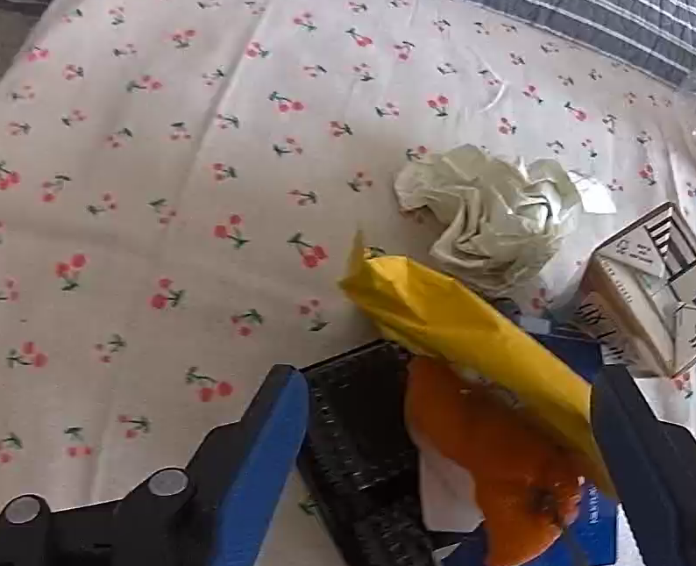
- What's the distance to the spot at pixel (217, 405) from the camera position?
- Approximately 19.9 cm.
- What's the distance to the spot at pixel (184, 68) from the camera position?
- Approximately 26.2 cm.
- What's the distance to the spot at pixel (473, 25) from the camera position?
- Approximately 32.8 cm.
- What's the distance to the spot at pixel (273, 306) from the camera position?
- Approximately 22.2 cm.
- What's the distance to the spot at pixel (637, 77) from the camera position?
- Approximately 36.2 cm.
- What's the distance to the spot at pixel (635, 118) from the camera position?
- Approximately 33.6 cm.
